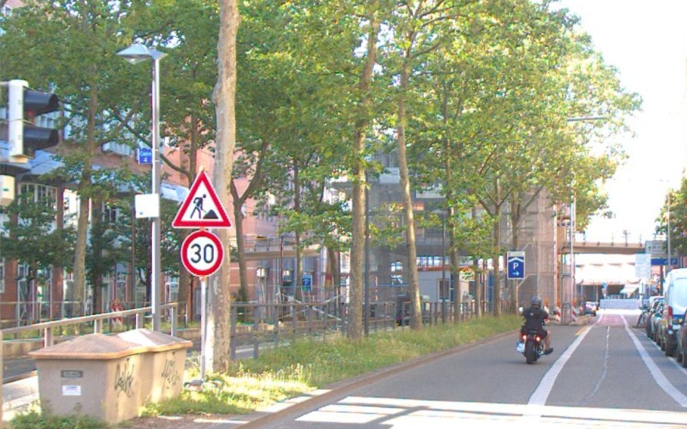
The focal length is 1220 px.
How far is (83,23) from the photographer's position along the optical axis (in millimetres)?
44728

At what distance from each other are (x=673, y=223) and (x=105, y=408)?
67.0m

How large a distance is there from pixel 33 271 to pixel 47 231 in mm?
2912

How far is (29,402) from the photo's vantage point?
51.7 feet

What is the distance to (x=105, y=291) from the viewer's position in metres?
78.3

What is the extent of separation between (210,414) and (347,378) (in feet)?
22.2

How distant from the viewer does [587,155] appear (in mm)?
75331

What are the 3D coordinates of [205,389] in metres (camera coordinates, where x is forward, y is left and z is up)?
(16.00, 1.79, -2.18)

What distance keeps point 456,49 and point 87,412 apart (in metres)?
31.3

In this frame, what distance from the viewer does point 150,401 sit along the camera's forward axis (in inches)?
573

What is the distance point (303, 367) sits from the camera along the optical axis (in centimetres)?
2255

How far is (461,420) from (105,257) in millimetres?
64905

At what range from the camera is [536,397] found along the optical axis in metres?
19.1

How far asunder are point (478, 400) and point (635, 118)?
50882 millimetres

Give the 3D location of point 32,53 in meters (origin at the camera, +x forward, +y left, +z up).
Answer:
(41.79, 10.32, 5.07)

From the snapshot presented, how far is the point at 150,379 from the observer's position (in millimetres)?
14585

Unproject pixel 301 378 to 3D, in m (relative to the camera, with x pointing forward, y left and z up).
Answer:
(20.31, 0.71, -2.61)

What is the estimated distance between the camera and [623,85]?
62.3 meters
